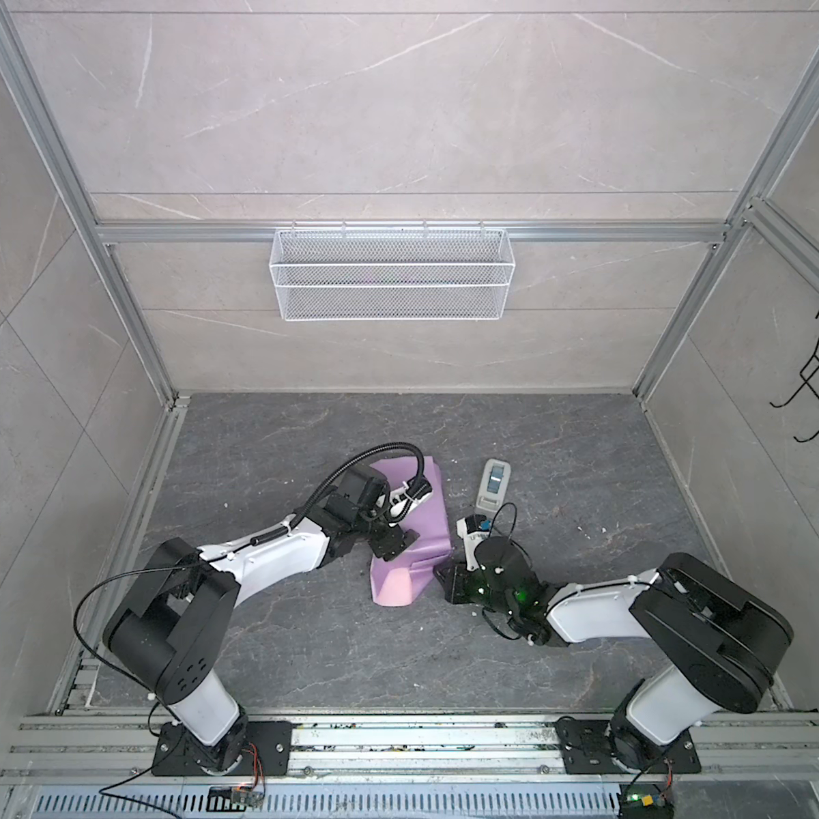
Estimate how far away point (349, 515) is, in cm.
70.9
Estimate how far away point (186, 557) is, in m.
0.486
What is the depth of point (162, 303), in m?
1.076
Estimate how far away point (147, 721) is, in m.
0.749
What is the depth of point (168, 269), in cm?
100.9
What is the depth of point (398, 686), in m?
0.809
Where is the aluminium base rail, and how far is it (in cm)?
(341, 764), 74.1 cm
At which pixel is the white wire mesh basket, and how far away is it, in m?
(467, 278), 0.903 m
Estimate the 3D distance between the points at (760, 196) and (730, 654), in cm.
82.5
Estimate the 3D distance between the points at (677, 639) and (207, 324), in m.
1.030
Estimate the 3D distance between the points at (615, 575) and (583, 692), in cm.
22.7
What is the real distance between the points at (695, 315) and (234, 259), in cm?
97.1
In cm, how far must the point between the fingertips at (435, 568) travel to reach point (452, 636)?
11.9
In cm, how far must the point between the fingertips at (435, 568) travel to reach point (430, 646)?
13.4
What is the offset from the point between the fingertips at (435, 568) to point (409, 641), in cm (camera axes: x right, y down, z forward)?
-5.2, 10.9, -6.1
